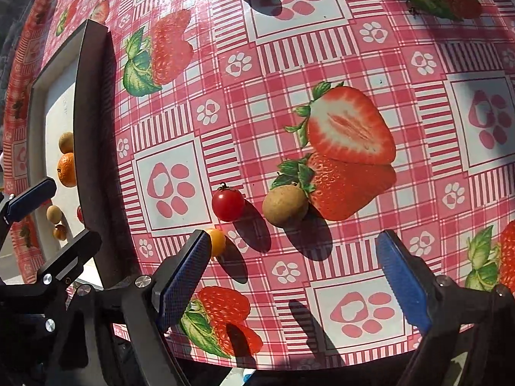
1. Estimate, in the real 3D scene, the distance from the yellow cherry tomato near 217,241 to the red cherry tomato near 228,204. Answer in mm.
The distance is about 32 mm.
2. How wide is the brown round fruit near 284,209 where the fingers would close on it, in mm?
I'd estimate 28 mm.
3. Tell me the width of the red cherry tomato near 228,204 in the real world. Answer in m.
That'd be about 0.022 m.
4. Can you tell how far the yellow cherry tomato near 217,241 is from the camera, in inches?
Roughly 5.8 in.
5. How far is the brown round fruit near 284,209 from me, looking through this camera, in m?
0.130 m from the camera.
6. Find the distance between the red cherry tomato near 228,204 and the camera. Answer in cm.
13.7 cm or so.
